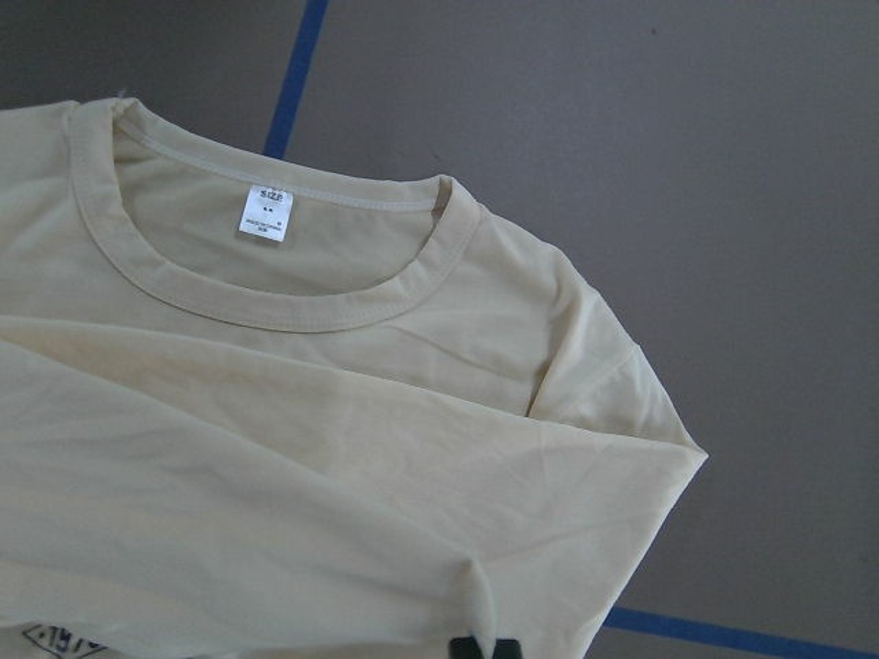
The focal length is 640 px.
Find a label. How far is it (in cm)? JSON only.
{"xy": [269, 205], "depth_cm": 30.7}
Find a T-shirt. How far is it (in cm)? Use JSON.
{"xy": [324, 415], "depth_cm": 29.9}
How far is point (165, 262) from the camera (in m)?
0.29
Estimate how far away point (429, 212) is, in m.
0.33
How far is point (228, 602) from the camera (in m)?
0.21
